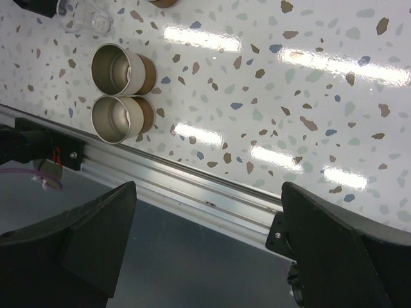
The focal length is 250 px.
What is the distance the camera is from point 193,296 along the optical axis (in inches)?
19.88

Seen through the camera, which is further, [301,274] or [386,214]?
[386,214]

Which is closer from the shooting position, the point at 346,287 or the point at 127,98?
the point at 346,287

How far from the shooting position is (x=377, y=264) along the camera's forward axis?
6.4cm

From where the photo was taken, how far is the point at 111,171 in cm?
52.0

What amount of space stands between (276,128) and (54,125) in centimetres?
47.6

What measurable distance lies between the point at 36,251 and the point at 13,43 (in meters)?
0.680

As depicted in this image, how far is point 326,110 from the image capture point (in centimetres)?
36.7

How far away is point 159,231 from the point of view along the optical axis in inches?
19.88

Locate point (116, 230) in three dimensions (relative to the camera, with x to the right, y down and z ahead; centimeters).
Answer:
(-4.4, 3.4, 11.8)

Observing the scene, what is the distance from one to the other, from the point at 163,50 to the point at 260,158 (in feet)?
0.815

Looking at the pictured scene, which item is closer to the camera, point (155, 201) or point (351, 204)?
point (351, 204)

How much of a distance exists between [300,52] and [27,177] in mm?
659

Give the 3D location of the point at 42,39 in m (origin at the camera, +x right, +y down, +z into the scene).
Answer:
(-0.350, -0.247, 0.520)

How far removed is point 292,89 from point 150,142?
26.7 centimetres

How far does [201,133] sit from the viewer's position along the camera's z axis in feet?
1.446

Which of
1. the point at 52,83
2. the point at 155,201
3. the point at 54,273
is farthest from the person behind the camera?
the point at 52,83

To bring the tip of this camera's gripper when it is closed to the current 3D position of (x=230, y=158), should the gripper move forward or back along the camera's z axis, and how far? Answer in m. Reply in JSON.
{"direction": "forward", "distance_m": 0.282}

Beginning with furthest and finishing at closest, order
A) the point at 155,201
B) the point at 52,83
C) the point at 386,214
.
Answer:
the point at 52,83 → the point at 155,201 → the point at 386,214

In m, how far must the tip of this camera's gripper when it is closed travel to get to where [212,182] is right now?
0.299

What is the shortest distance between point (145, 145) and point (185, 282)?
0.285m

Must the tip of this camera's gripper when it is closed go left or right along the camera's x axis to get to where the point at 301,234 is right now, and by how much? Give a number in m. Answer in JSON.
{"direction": "right", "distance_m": 0.044}

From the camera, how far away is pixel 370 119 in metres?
0.351

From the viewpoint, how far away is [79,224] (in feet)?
0.281

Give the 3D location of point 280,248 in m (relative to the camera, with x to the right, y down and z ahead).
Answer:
(0.116, 0.150, 0.419)

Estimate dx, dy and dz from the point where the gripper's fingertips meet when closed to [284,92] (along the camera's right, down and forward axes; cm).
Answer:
(11.3, -11.7, 23.3)

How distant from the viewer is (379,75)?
1.108ft
